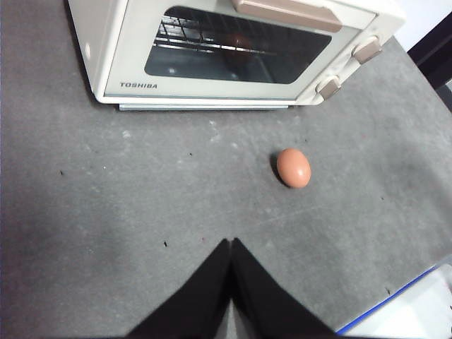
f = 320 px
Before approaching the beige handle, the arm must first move 5.5 centimetres to the right and 10.3 centimetres up.
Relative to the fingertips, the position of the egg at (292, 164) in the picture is higher.
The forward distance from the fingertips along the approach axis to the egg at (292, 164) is 31.6 centimetres.
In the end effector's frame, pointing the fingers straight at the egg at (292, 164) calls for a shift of 8.4 centimetres to the right and 7.8 centimetres down.
